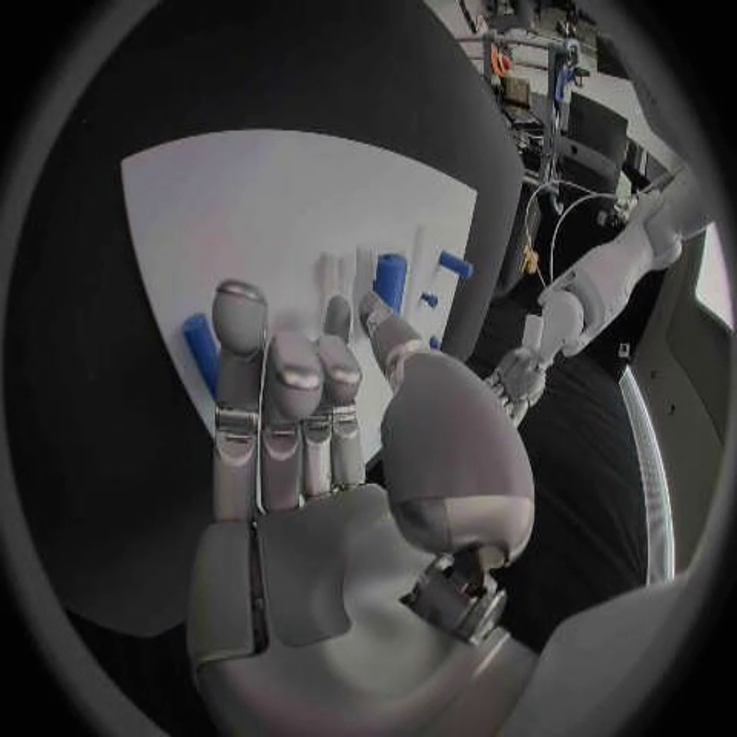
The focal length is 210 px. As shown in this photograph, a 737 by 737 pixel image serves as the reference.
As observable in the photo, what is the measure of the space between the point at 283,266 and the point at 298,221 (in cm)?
2.4

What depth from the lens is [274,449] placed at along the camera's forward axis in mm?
82

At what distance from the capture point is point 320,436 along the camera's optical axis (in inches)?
4.05

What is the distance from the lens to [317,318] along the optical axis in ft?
0.52

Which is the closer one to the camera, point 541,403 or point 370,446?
point 370,446

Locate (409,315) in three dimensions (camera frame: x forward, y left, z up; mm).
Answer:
(246, -58, 51)

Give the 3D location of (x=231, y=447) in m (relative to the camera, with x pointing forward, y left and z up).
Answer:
(0.071, 0.052, -0.025)

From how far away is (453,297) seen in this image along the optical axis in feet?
1.15

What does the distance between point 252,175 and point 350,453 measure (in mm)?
133

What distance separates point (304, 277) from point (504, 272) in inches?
57.28

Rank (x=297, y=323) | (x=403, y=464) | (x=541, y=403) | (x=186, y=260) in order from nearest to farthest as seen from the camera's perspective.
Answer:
(x=403, y=464) → (x=186, y=260) → (x=297, y=323) → (x=541, y=403)

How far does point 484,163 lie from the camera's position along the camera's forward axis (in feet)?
0.76

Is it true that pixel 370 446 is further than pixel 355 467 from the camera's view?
Yes

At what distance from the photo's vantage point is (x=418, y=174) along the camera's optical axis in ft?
0.52

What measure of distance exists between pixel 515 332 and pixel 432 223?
2.22 metres

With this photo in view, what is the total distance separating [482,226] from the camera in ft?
1.04

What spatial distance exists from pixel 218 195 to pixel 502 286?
1499 millimetres

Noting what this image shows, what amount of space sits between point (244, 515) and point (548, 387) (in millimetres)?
2022

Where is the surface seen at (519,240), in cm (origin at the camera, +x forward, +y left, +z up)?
(100.9, -101.6, 65.8)

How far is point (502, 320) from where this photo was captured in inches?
76.26

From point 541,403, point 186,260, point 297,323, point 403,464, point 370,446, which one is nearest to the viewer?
point 403,464

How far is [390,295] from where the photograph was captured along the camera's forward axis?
16.1 cm

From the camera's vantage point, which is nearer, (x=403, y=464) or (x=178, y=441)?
(x=403, y=464)
